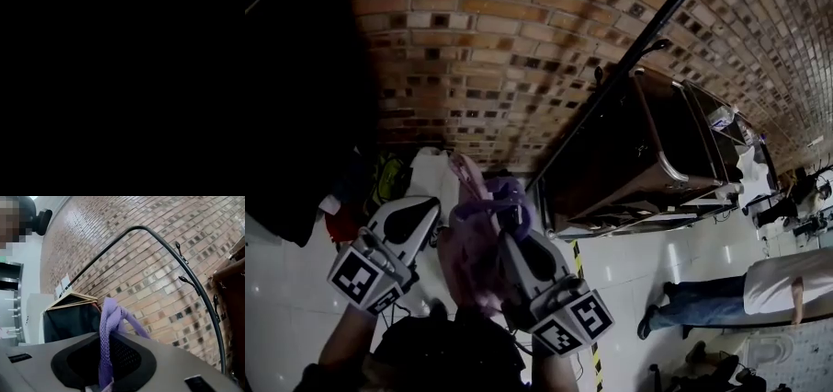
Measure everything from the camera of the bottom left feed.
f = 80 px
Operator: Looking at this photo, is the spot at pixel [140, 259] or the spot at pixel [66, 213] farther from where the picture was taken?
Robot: The spot at pixel [66, 213] is further.
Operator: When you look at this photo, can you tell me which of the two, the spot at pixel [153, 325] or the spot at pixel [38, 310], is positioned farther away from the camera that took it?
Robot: The spot at pixel [38, 310], it's more distant.
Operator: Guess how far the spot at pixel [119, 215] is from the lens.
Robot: Roughly 0.695 meters from the viewpoint.
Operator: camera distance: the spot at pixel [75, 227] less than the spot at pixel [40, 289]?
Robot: Yes
